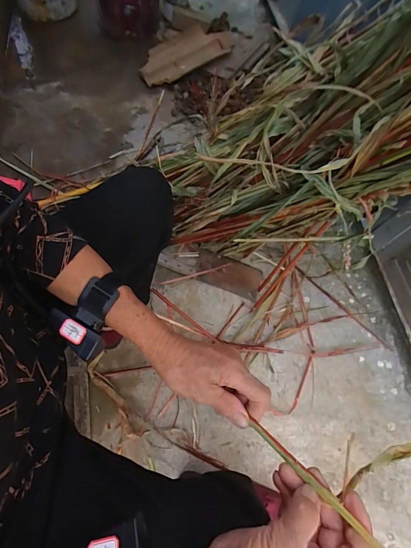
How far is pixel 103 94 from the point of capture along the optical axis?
3.897 ft

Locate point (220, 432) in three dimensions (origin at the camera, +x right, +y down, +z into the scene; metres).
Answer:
(0.030, 0.374, 0.775)

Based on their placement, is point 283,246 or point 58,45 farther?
point 58,45

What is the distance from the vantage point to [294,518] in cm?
26.3

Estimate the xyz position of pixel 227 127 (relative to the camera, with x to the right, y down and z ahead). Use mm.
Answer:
(51, -367, 809)

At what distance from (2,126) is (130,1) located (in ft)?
2.087

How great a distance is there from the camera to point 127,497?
1.063 ft

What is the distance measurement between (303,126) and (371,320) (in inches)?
21.07

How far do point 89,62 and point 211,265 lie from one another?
3.236ft

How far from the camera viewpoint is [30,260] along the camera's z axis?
1.079 feet

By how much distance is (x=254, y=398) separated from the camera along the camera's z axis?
1.092ft

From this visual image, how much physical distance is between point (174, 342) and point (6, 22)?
1.424m

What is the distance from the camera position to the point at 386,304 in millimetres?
922

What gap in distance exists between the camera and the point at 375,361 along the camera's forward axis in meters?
0.869

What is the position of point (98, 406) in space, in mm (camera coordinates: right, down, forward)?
(-262, 322, 759)

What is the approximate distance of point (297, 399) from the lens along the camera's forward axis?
82.9 centimetres

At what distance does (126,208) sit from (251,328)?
51.4cm

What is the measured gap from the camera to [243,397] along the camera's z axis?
35.8 cm

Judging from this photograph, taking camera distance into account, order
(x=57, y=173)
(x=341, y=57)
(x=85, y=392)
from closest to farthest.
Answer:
(x=341, y=57), (x=85, y=392), (x=57, y=173)

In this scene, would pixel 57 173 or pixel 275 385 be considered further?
pixel 57 173

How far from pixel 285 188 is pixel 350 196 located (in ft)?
0.508

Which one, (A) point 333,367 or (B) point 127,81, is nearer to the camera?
(A) point 333,367

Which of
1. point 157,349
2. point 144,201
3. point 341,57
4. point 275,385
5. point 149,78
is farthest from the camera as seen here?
point 149,78
